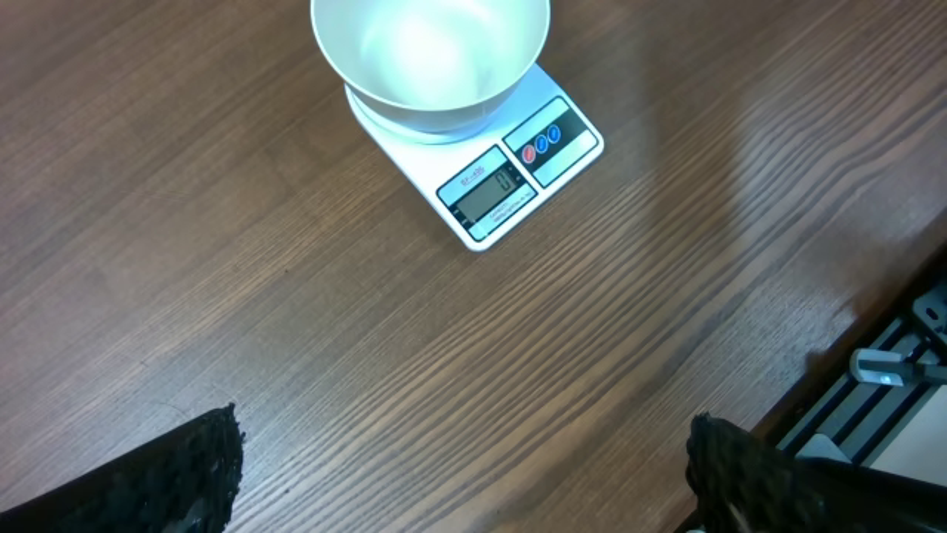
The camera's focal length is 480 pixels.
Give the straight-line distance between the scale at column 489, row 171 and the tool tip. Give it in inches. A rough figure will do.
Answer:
13 in
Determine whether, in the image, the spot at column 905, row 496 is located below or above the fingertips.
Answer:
below
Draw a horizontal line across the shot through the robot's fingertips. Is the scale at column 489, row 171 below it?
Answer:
no
